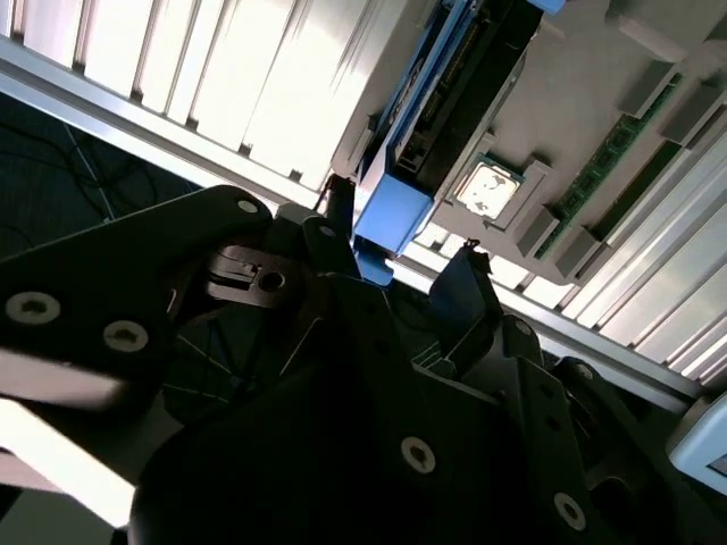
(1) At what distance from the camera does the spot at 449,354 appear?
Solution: 123 millimetres
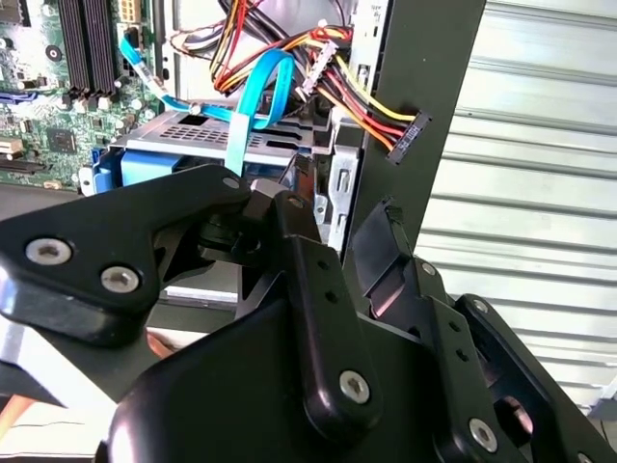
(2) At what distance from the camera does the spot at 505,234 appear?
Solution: 397 millimetres
